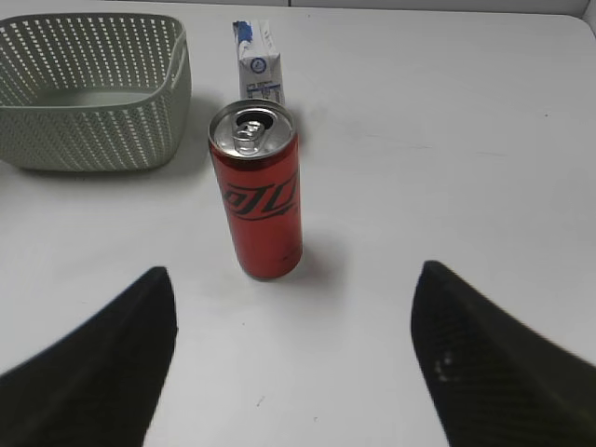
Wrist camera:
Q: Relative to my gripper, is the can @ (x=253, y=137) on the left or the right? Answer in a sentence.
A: Compared with the jaws, the can @ (x=253, y=137) is off to the left.
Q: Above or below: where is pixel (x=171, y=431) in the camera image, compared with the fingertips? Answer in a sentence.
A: Pixel (x=171, y=431) appears below the fingertips in the camera image.
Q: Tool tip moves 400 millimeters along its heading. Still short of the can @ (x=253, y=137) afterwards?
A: No.
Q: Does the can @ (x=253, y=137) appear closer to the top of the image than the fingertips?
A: Yes.
